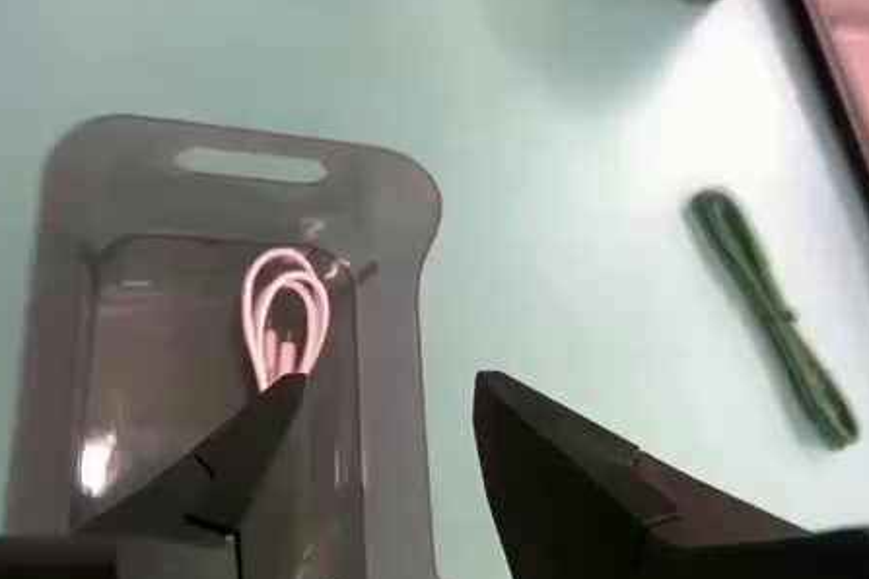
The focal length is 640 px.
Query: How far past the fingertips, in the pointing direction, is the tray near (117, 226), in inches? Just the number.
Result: 6.3
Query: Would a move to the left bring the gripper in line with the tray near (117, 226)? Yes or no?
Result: yes
